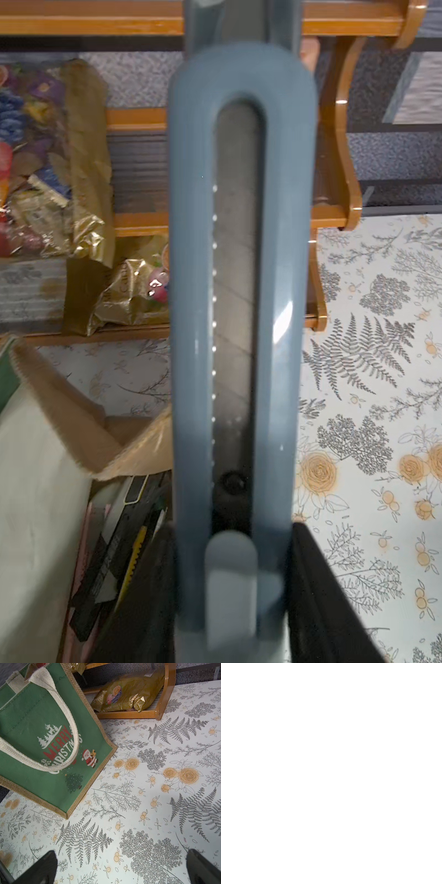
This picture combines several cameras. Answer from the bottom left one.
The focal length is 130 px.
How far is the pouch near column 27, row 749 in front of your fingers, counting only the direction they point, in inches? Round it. 7
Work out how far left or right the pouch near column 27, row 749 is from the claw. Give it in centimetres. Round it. left by 17
